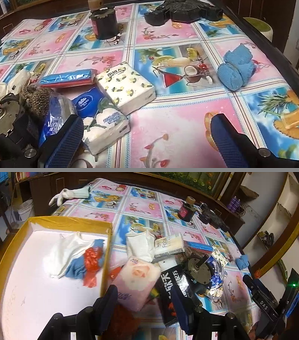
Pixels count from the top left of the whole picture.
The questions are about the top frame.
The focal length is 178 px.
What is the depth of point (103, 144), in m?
0.167
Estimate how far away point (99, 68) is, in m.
0.292
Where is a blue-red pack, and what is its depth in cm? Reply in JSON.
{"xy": [69, 79], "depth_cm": 21.5}
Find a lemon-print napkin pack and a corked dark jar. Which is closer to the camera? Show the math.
Lemon-print napkin pack: pixel (127, 86), depth ≈ 21.3 cm
Corked dark jar: pixel (102, 22), depth ≈ 35.5 cm
Compare the depths: 21.3 < 35.5
Answer: lemon-print napkin pack
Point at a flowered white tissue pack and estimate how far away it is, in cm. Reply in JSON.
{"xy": [103, 127], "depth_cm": 16.8}
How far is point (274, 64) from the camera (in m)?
0.245
